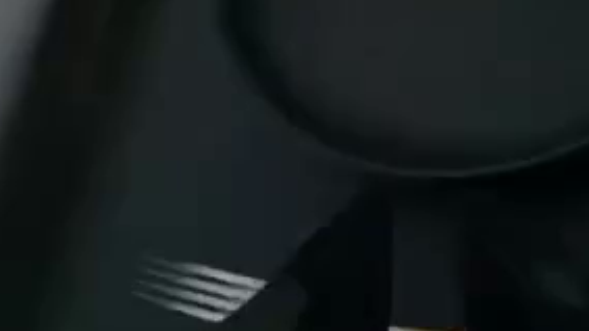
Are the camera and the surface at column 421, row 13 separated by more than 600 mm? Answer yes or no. No.
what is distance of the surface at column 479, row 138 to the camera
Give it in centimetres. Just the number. 26.4
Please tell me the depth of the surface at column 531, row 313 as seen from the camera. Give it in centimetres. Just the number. 7.0
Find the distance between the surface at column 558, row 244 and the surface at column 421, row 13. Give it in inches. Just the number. 4.7
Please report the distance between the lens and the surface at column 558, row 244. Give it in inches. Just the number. 9.4
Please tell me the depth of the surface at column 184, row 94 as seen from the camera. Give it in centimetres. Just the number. 36.7
